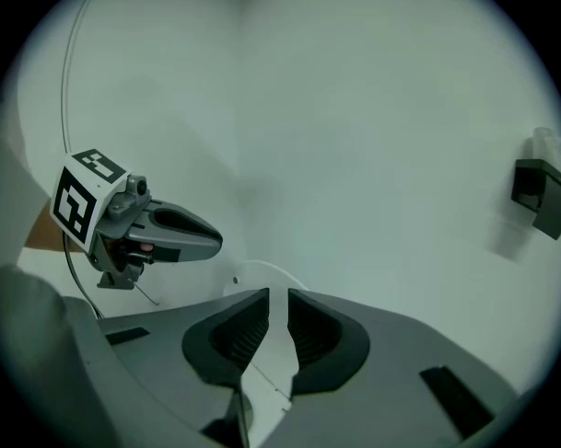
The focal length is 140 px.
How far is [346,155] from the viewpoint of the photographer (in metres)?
0.370

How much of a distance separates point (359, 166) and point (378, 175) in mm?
59

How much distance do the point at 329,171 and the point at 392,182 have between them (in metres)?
0.194

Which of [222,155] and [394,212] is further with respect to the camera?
[222,155]

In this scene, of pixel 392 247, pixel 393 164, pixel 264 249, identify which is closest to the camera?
pixel 393 164

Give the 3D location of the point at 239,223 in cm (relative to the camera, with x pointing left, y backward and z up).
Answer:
(23.5, -78.4, 0.5)

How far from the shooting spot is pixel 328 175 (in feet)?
1.407

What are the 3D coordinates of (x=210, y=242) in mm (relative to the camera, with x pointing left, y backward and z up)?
(78, -143, -21)

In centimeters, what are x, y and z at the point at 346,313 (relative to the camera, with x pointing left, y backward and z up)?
(-3.8, -6.8, -5.1)

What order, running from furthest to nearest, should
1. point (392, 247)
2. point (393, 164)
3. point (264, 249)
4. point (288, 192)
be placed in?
point (264, 249) > point (288, 192) > point (392, 247) > point (393, 164)

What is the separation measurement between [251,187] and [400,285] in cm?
74.7

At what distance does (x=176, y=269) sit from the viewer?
55.8 centimetres

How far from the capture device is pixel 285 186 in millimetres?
557

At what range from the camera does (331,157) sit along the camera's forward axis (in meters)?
0.404

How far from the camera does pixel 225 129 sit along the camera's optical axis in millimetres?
560

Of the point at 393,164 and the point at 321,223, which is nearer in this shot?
the point at 393,164

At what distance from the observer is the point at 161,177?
0.428 metres

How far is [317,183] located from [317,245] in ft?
0.779

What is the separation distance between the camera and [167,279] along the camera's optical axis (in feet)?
1.732

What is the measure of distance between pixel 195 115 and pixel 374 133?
2.199 ft

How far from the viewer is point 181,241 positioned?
0.119 meters

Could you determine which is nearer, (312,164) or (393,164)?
(393,164)

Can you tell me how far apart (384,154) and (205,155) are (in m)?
0.669
